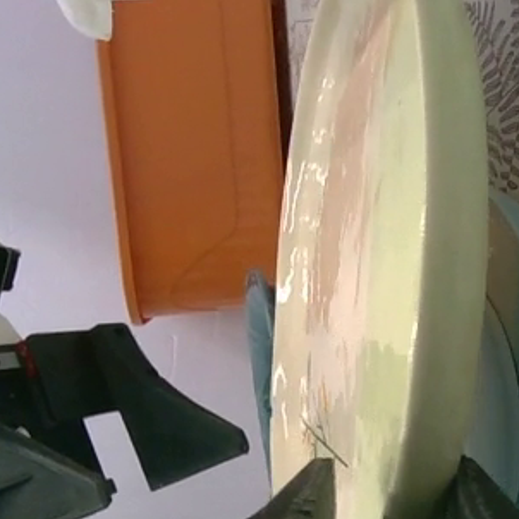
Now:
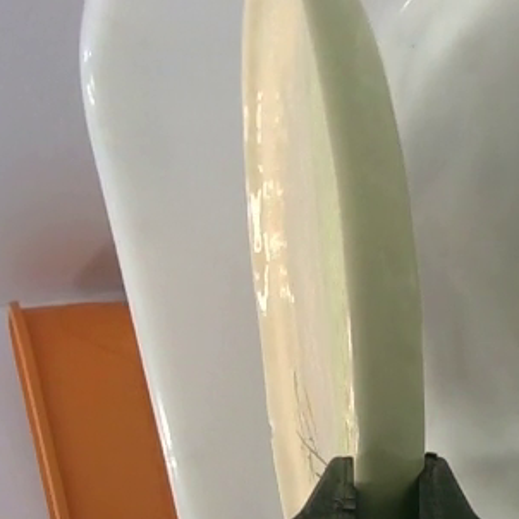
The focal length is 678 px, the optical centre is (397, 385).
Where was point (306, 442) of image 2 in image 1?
moved
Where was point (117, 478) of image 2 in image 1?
[181, 132]
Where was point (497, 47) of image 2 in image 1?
out of view
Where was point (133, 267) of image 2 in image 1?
out of view
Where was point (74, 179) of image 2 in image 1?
out of view
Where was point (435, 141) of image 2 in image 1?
out of view
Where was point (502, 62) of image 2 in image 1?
out of view
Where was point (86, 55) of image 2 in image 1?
out of view
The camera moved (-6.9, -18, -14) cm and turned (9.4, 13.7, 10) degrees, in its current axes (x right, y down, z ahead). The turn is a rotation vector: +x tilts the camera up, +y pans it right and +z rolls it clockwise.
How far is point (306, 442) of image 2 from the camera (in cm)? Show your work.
Match in image 1: it moved, so can't triangulate
Depth ~ 21.3 cm
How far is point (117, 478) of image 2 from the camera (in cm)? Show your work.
Match in image 1: (181, 132)
Lens distortion: small
With the camera's turn undone = (181, 132) rotated by (-9.4, -13.7, -10) degrees = (-37, 288)
Parallax in y = 288 - 478 = -190 px
Pixels from centre = 288 - 385 = -97 px
Depth = (focal length * move down - pixels from centre * move ahead) / parallax = (678 * (-18) - (-97) * (-14)) / (-190) = (-12204 - 1358) / (-190) = -13562 / (-190) = 71.4 cm
